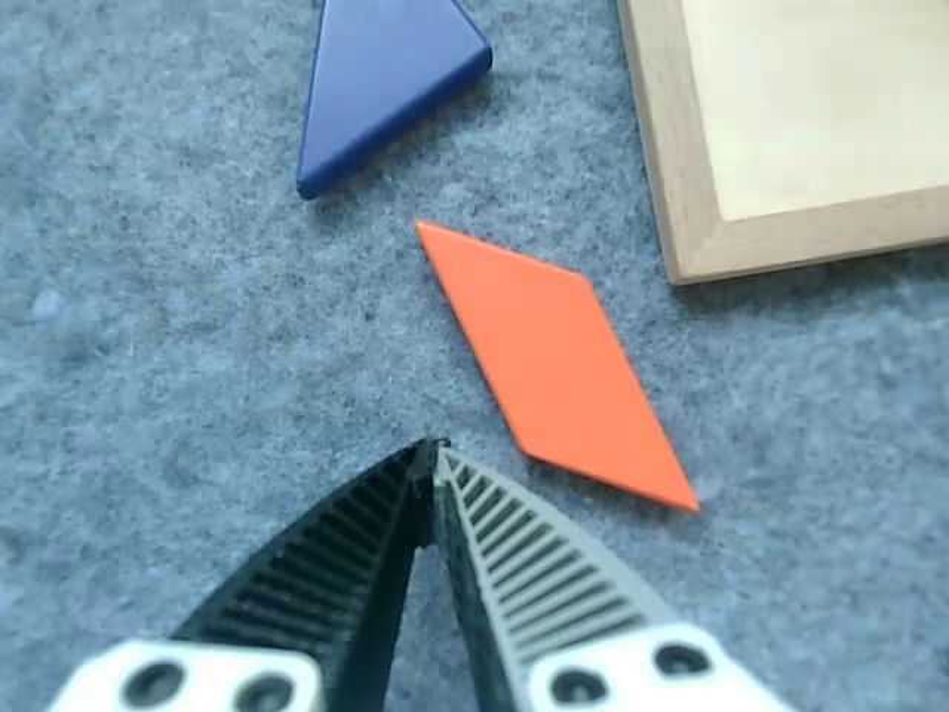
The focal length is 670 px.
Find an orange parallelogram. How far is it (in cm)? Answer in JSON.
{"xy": [556, 364], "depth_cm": 12.3}
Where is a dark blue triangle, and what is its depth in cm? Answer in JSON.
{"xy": [383, 76], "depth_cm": 12.7}
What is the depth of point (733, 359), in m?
0.130
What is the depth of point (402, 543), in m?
0.106
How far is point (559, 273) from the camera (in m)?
0.123
